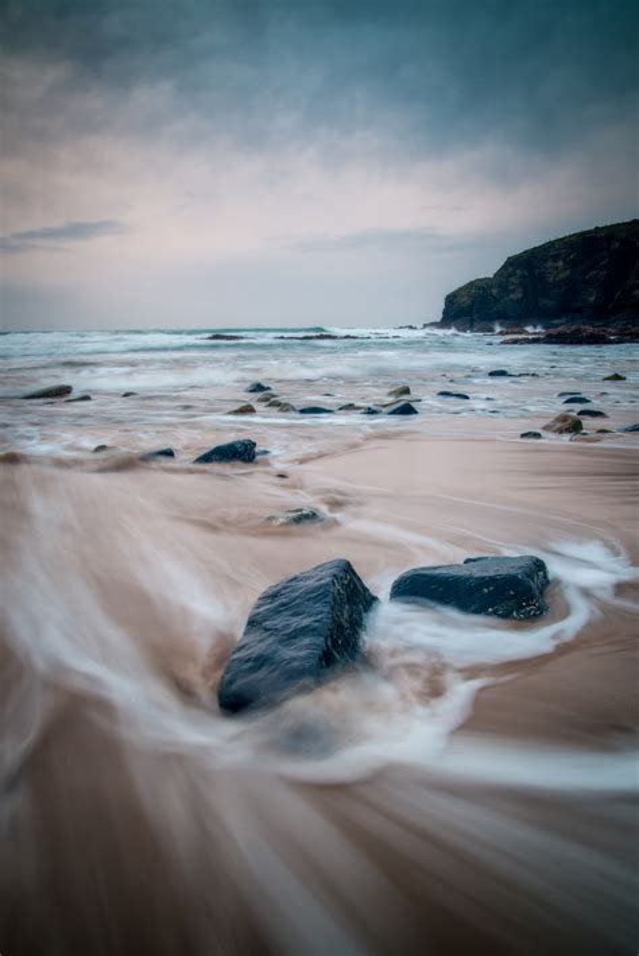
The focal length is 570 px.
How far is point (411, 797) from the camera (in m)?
1.543
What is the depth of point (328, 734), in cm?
167.0
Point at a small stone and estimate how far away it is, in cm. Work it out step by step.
Location: (229, 452)
Edges: (194, 460), (256, 446)
Size in pixels = √((256 − 194)² + (460 − 446)²) = 64 px
Physical size ≈ 50.2 cm
Distance from the camera = focal length × physical size / size in pixels = 570 × 50.2 / 64 = 447.1 cm
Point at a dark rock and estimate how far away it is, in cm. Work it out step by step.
Location: (480, 585)
Edges: (392, 585), (546, 585)
Size in pixels = 546 − 392 = 154 px
Physical size ≈ 61.1 cm
Distance from the camera = focal length × physical size / size in pixels = 570 × 61.1 / 154 = 226.1 cm
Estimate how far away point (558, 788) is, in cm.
156.3
